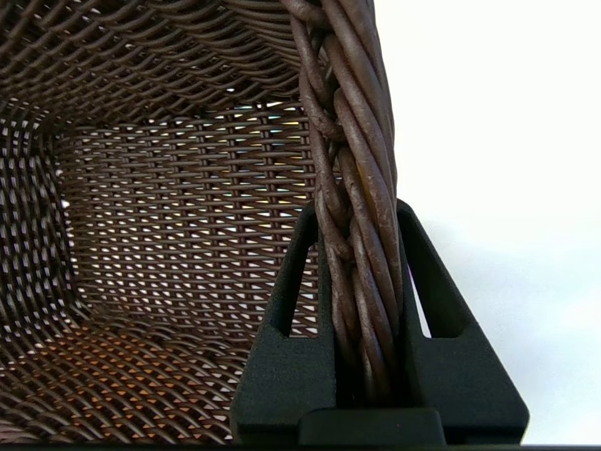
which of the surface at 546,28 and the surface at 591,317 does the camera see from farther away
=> the surface at 546,28
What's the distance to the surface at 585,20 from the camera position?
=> 359 millimetres
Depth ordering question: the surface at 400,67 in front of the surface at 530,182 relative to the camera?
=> no
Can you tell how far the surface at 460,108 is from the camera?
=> 390 millimetres
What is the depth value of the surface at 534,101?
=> 364 millimetres
